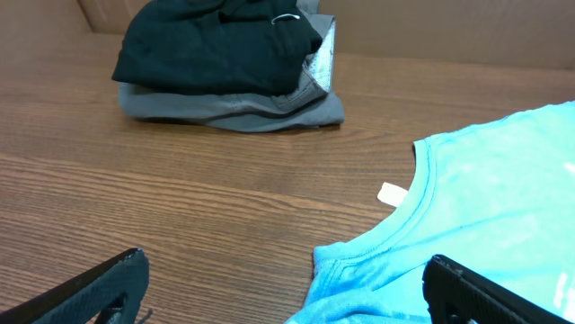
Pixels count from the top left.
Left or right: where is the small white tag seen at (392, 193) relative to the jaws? right
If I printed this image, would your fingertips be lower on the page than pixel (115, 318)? no
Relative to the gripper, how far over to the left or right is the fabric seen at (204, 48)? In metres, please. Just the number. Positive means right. -0.093
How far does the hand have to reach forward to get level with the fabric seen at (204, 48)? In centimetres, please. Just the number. 27.5
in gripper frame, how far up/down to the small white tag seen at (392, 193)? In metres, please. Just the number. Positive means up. -0.079
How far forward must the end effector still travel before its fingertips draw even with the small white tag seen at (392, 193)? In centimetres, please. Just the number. 16.9
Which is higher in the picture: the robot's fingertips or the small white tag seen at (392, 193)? the small white tag seen at (392, 193)
